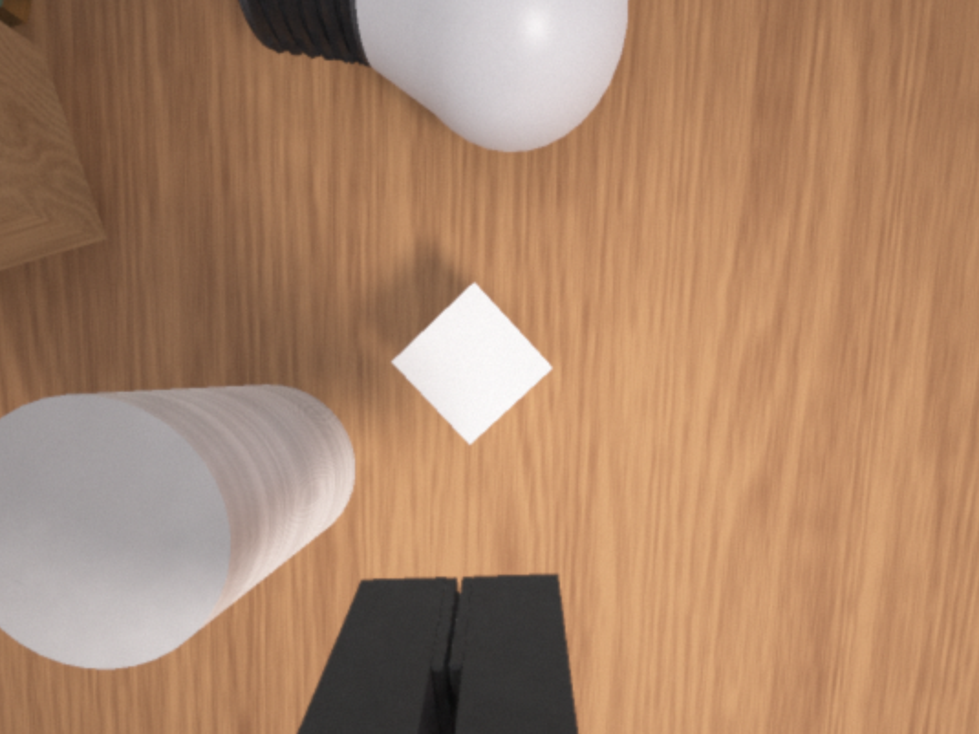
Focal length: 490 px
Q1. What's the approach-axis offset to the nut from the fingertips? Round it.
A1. roughly 0.10 m

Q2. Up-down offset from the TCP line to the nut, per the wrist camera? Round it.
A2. up: 0.11 m

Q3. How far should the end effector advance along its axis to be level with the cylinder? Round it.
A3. roughly 0.01 m

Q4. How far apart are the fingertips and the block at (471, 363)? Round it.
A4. roughly 0.06 m

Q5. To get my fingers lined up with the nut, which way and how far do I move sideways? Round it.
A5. left: 0.13 m

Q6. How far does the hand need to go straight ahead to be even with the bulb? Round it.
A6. roughly 0.05 m

